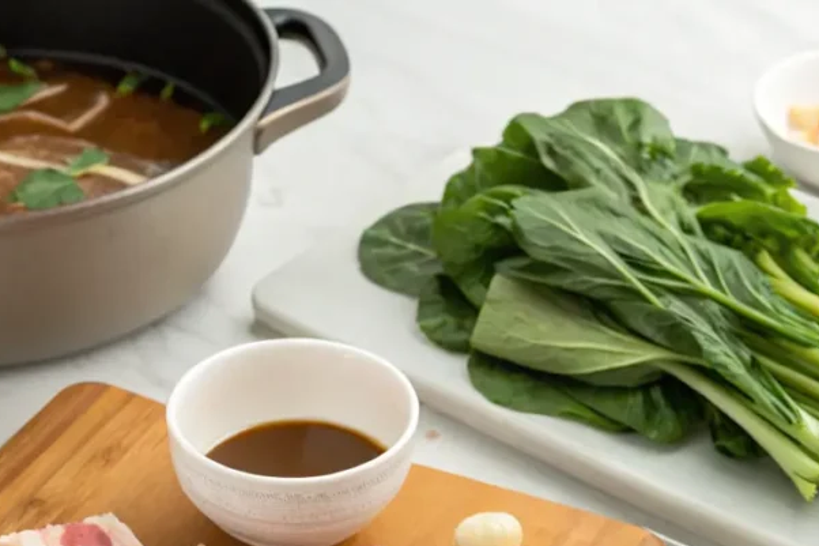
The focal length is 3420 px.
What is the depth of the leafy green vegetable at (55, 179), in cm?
144.3
